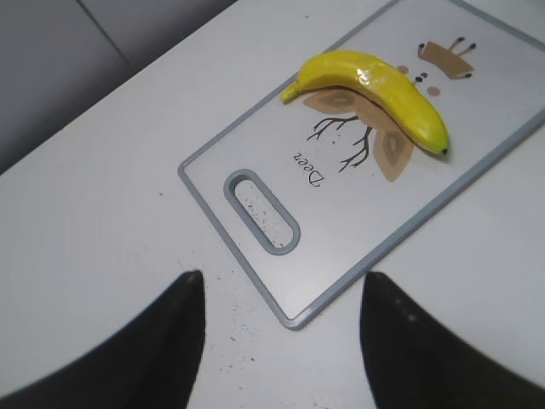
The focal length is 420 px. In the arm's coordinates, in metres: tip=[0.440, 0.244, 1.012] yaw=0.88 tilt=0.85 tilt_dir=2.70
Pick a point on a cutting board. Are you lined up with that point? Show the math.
Cutting board: pixel (443, 181)
Spot straight below the gripper: (362, 367)
Error right in the picture ≈ 0.083 m
Error up in the picture ≈ 0.151 m
Picture right, in the arm's axes = (cos(yaw), sin(yaw)) = (cos(0.88), sin(0.88)) = (0.637, 0.771)
Picture up, in the arm's axes = (-sin(yaw), cos(yaw)) = (-0.771, 0.637)
Move = error right × picture right + error up × picture up = 0.083 × (0.637, 0.771) + 0.151 × (-0.771, 0.637) = (-0.064, 0.160) m
Goal = tip + move = (0.440, 0.244) + (-0.064, 0.160) = (0.376, 0.404) m
Length of the move = √((-0.064)² + 0.160²) = 0.172 m
Lined up (within 0.02 m)? 0.172 ≥ 0.02, so no
